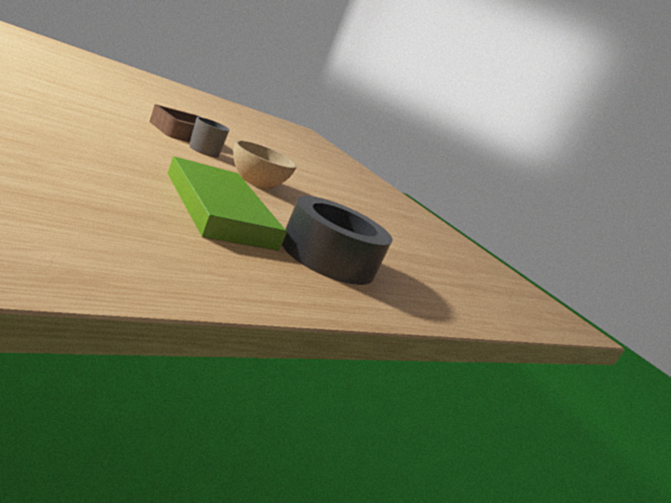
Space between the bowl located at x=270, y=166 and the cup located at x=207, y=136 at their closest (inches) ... 1.3
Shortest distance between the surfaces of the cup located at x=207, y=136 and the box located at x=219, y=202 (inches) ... 5.0
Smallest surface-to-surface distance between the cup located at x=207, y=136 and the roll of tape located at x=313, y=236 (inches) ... 9.1
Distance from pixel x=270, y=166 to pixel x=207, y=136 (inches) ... 4.8
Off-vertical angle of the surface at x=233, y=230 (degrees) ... 0
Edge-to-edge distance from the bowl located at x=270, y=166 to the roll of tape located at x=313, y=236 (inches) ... 4.6
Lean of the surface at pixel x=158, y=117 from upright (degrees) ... 0
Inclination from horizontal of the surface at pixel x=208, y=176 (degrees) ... 0
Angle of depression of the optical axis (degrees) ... 18
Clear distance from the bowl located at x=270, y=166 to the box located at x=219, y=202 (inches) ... 1.7
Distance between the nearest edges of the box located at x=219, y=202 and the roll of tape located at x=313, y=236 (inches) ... 0.4
